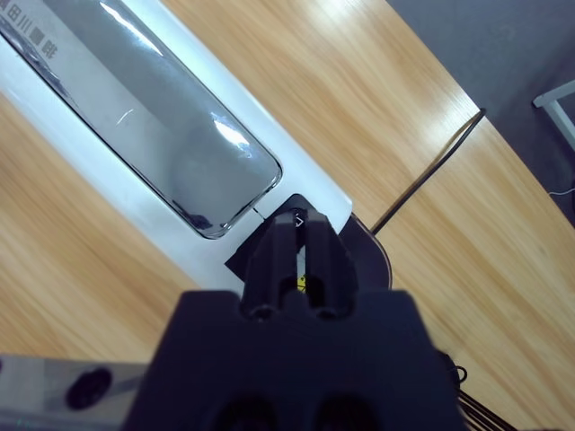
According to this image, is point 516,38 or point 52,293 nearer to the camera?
point 52,293

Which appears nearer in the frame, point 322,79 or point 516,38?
point 322,79

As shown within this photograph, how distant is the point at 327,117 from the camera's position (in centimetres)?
35.5

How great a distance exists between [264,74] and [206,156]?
272 mm

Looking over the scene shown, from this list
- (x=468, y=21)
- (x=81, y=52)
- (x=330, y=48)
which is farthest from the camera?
(x=468, y=21)

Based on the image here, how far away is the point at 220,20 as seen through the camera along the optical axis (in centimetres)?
33.5

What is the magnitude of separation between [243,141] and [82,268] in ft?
0.963

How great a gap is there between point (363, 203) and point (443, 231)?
0.125m

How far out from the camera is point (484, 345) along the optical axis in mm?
384

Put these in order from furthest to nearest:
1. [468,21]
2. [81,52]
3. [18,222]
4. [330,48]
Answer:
[468,21]
[330,48]
[18,222]
[81,52]

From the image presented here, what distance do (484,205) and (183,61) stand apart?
42.4cm

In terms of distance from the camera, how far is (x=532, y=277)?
39.9cm

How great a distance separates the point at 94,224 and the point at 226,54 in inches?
10.29

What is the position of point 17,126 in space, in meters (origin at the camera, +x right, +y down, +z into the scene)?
(-0.321, -0.118, 0.296)

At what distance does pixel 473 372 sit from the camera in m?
0.381

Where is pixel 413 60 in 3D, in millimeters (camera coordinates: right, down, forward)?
(169, -239, 377)

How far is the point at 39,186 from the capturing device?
0.299 m

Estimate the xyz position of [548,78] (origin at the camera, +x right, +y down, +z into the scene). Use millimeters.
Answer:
(1316, -779, 1330)

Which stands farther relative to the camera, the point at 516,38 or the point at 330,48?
the point at 516,38

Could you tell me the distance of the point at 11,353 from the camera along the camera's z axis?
290 millimetres

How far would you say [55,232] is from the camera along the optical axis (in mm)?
300

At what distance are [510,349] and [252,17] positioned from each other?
592 mm

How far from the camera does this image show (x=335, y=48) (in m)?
0.359
